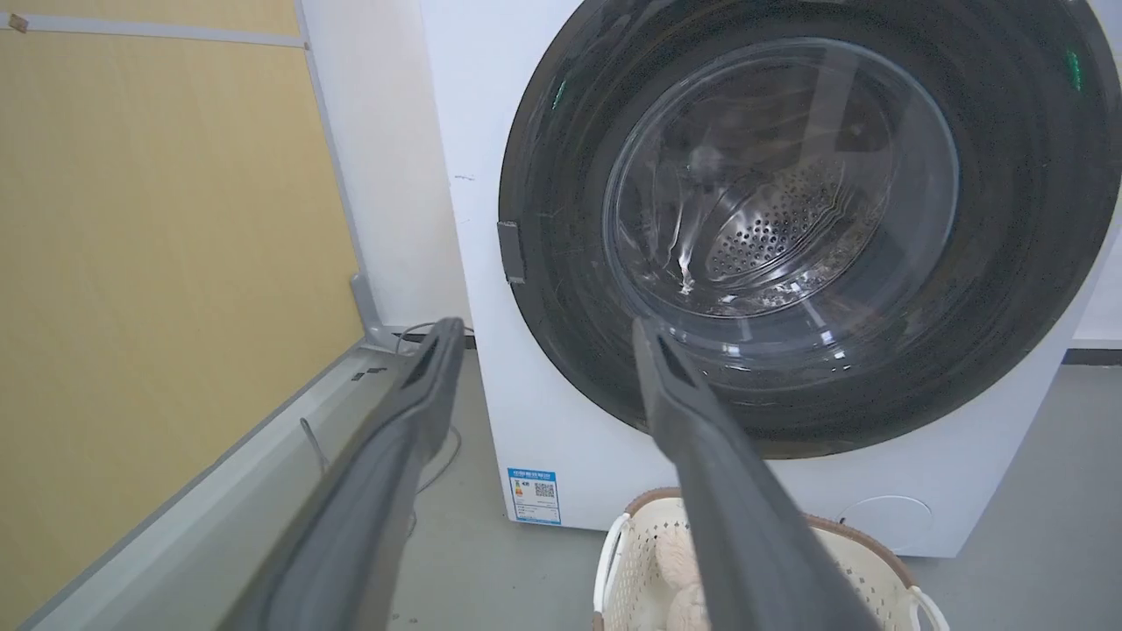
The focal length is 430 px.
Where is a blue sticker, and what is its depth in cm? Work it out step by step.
Location: (531, 483)
Edge pixels: (512, 499), (558, 494)
Span in pixels = √((558 - 512)² + (499 - 494)²) = 46 px
Physical span ≈ 6.9 cm
Depth = focal length · physical span / span in pixels = 430 · 6.9 / 46 = 64.5 cm
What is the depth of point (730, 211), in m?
0.443
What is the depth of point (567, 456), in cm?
56.8
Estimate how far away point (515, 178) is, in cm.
38.7
